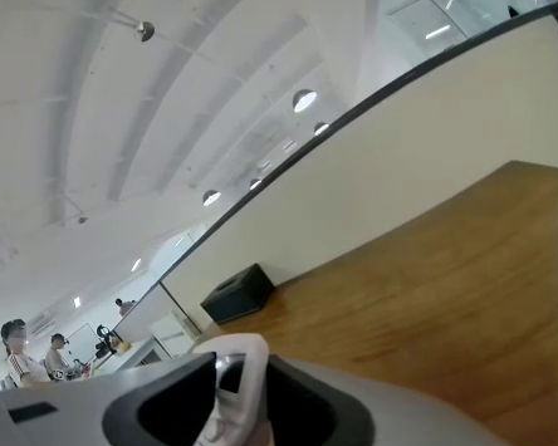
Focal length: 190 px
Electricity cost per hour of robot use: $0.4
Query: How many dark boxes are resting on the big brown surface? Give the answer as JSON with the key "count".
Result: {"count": 1}
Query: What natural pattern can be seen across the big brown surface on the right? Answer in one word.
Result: Woodgrain
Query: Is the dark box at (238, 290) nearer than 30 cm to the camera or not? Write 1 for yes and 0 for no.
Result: 0
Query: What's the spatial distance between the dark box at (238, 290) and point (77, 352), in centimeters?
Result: 534 cm.
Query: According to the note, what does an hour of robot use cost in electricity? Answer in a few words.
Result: $0.4 per hour
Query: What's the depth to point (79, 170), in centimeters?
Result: 219 cm.
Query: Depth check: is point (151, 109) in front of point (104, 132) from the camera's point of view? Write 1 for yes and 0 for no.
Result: 0
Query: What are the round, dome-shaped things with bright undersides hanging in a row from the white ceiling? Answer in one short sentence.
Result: They are hanging ceiling lamps.
